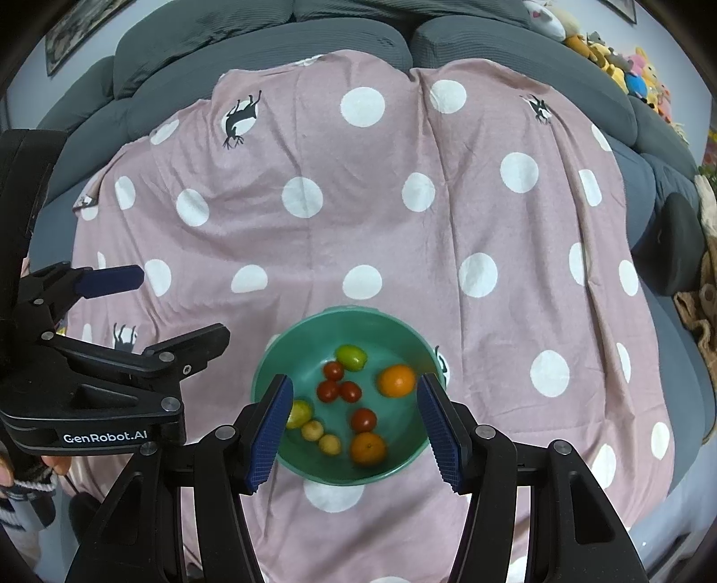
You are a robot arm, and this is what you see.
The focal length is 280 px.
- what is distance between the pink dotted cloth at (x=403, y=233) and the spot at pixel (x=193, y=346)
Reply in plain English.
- Around 16.3 inches.
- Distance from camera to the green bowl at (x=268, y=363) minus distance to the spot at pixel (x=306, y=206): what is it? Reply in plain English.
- Estimated -4.6 inches.
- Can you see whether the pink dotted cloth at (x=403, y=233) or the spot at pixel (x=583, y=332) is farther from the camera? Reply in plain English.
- The pink dotted cloth at (x=403, y=233) is deeper.
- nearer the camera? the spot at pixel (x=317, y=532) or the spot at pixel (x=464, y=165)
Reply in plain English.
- The spot at pixel (x=317, y=532).
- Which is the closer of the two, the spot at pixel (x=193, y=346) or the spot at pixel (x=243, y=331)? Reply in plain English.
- That would be the spot at pixel (x=193, y=346).
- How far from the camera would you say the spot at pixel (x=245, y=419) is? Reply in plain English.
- The spot at pixel (x=245, y=419) sits about 3.3 inches away.
